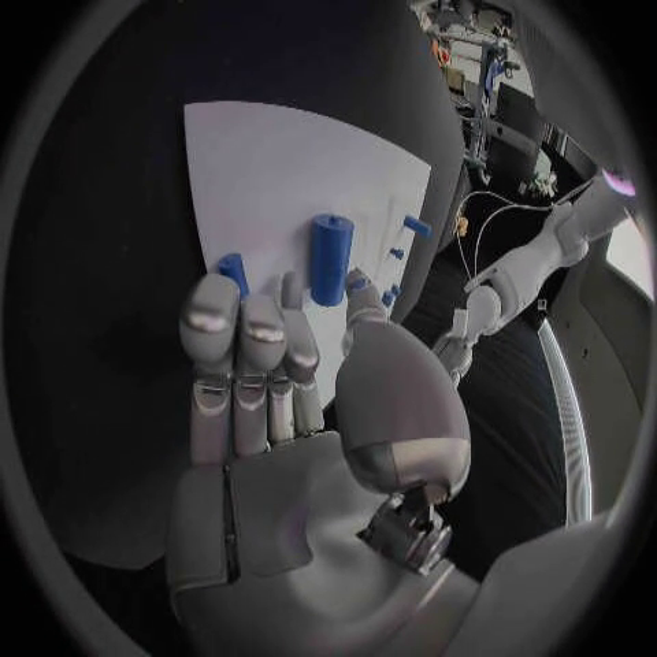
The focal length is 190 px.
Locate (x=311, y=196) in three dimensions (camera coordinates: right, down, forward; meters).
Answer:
(-0.009, -0.082, 0.130)

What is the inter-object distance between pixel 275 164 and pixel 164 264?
0.272 feet

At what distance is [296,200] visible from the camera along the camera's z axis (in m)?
0.122

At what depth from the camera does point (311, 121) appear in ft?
0.320

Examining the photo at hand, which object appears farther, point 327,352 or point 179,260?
point 327,352

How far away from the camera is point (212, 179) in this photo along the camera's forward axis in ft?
0.250

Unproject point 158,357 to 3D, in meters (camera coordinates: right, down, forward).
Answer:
(-0.112, 0.017, 0.094)

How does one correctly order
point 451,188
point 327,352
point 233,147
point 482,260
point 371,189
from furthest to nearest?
point 482,260, point 451,188, point 327,352, point 371,189, point 233,147

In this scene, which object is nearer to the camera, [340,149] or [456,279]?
[340,149]

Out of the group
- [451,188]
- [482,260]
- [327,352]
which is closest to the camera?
[327,352]

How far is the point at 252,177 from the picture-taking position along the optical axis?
0.092 metres

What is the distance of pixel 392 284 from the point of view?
0.350 meters

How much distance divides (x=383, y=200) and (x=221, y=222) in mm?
190

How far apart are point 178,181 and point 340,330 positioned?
23.3 cm

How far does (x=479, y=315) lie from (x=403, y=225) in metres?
0.237

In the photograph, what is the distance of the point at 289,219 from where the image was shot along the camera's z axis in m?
0.126

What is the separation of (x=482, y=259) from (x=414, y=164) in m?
2.758

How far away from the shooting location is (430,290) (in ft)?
5.465

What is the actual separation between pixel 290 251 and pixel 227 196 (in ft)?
0.204

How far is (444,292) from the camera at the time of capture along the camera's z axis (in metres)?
1.694

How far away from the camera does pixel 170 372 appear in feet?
0.347

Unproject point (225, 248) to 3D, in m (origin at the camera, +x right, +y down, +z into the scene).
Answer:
(-0.060, -0.039, 0.100)

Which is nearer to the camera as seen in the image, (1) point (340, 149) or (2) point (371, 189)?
(1) point (340, 149)
